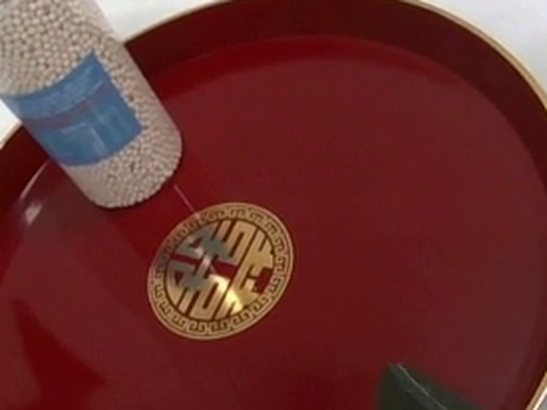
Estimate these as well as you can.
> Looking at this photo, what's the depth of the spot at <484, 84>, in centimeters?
35.8 centimeters
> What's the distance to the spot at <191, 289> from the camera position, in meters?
0.353 meters
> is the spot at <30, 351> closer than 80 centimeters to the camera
Yes
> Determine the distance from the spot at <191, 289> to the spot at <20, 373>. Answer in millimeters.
92 millimeters
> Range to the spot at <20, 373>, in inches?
14.1 inches
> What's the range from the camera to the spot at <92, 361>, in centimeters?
34.8 centimeters
